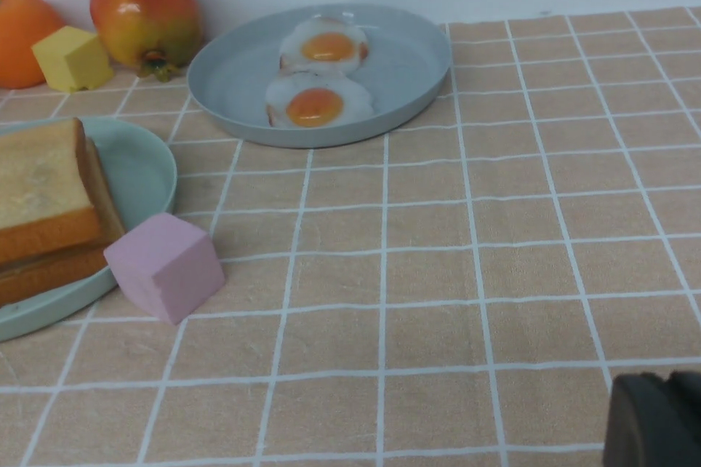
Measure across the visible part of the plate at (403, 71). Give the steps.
Actual span: about 18.5 cm
Edge pixels: (192, 97), (450, 54)
Span in pixels = sqrt((450 - 192)^2 + (97 - 54)^2) = 262 px
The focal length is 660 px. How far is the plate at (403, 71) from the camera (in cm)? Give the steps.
Depth = focal length * actual span / span in pixels = 660 * 18.5 / 262 = 46.6 cm
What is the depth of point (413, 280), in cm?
33.0
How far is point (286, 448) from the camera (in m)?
0.265
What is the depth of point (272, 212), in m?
0.379
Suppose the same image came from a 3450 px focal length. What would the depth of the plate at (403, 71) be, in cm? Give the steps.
Depth = focal length * actual span / span in pixels = 3450 * 18.5 / 262 = 243.6 cm
